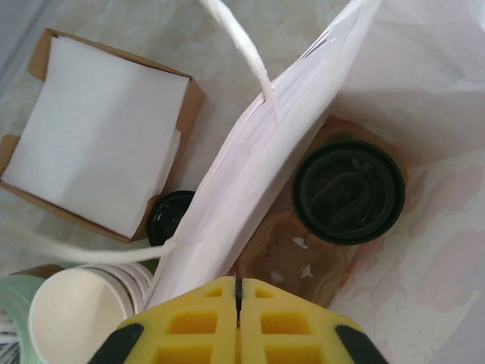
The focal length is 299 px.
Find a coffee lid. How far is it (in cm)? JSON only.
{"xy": [349, 191], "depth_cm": 24.3}
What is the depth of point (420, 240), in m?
0.224
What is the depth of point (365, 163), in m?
0.238
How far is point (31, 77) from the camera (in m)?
0.435
